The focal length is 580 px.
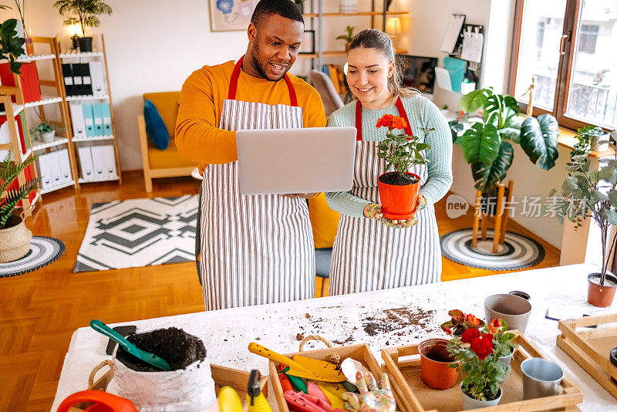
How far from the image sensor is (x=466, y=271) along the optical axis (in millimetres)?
3736

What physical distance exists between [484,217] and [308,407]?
10.4 feet

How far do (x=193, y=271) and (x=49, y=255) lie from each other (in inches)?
42.7

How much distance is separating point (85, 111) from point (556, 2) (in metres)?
4.09

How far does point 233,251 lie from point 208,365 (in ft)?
2.52

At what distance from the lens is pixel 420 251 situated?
6.28ft

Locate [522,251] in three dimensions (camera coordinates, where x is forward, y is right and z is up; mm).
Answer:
(4016, 1484, -313)

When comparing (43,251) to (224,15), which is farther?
(224,15)

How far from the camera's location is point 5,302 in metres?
3.43

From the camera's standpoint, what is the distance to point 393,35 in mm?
5992

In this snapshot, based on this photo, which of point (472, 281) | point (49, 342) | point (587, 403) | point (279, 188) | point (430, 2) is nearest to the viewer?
point (587, 403)

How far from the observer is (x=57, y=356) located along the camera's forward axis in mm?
2893

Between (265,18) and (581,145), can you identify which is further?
(581,145)

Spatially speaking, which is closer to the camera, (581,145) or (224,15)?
(581,145)

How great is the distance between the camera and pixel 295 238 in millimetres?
1880

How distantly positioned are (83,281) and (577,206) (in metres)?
3.04

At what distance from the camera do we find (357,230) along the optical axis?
1.93m

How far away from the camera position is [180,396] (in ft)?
3.49

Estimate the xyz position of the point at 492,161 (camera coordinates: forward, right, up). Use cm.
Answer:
(369, 117, 28)

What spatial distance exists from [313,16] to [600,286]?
4.79 metres

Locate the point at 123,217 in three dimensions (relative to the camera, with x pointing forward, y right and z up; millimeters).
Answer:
(4812, -1541, -99)

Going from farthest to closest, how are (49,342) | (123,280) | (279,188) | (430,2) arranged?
(430,2)
(123,280)
(49,342)
(279,188)

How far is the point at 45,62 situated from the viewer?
561 centimetres
